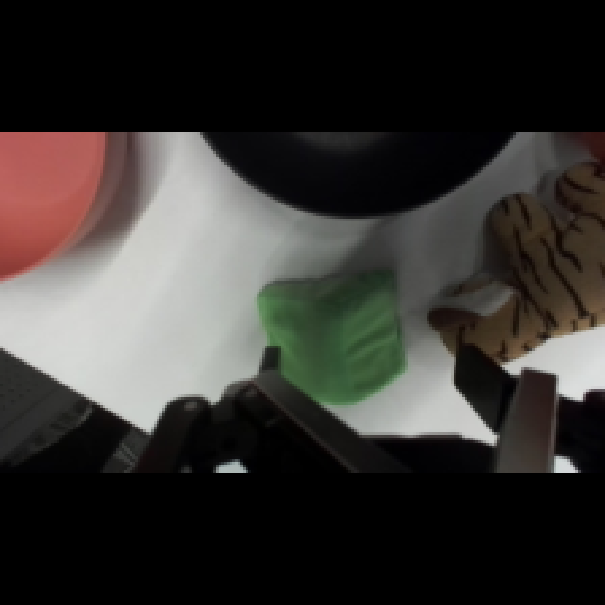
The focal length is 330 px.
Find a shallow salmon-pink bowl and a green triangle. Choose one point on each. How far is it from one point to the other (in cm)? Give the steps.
Shallow salmon-pink bowl: at (55, 195), depth ≈ 21.3 cm
Green triangle: at (333, 336), depth ≈ 19.4 cm
Gap in the image plane ≈ 20.1 cm
Depth gap = 21.3 - 19.4 = 1.9 cm
Distance = √(gap in the image plane² + depth gap²) = √(20.1² + 1.9²) = 20.2 cm
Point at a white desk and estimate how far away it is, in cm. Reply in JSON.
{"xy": [190, 298], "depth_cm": 23.4}
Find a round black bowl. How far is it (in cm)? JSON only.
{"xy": [357, 168], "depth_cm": 20.3}
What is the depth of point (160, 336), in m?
0.241
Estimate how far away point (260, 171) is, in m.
0.166
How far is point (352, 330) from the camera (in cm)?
19.6
